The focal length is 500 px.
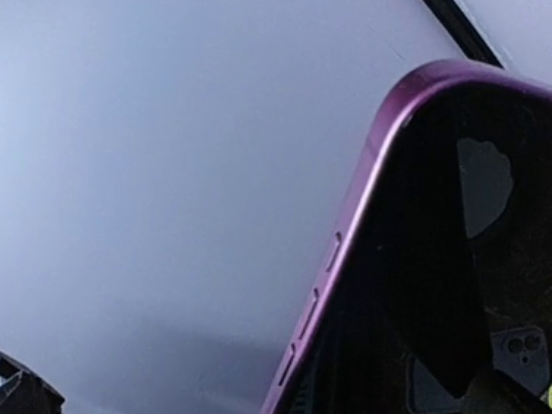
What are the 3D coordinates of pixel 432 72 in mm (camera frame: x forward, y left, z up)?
(64, -21, 18)

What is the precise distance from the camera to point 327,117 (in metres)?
0.705

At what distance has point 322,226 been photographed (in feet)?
2.363

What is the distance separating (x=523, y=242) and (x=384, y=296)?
1.02 inches

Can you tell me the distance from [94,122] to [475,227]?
1.983 ft

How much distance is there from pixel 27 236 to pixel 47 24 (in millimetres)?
278

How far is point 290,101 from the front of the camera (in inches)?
26.99

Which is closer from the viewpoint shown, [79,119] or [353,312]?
[353,312]

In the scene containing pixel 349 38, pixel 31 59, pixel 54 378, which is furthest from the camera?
pixel 349 38

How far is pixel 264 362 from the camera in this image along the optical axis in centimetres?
71.7

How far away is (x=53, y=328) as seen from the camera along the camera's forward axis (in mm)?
620

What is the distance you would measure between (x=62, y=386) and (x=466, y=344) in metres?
0.672

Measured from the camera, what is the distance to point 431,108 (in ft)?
0.208

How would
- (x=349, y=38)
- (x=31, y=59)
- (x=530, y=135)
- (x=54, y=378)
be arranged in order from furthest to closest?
(x=349, y=38)
(x=54, y=378)
(x=31, y=59)
(x=530, y=135)

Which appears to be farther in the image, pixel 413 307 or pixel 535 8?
pixel 535 8

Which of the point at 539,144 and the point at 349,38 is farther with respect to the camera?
the point at 349,38

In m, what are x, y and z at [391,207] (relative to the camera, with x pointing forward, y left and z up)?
(0.071, -0.017, 0.000)

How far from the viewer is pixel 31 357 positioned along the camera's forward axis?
2.011 ft

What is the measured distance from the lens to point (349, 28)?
70.1 centimetres

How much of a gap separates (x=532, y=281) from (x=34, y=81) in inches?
24.90

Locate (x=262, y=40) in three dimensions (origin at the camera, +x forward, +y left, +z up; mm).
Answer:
(663, 17, 229)

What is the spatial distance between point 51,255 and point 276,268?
0.307 m

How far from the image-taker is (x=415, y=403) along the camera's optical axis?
0.333 feet
